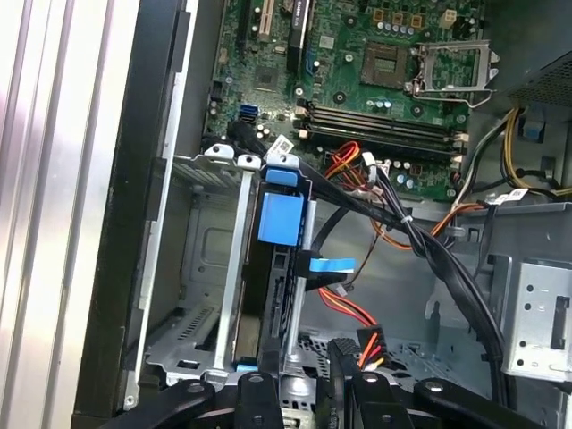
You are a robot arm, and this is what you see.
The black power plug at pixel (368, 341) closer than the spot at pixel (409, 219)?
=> yes
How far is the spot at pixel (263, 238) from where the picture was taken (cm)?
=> about 19.0 centimetres
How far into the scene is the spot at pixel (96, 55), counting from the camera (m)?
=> about 0.348 metres
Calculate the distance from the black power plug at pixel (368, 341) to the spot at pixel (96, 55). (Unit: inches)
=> about 14.2 inches
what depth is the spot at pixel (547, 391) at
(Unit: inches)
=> about 7.8 inches
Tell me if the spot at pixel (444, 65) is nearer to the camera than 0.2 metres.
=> no
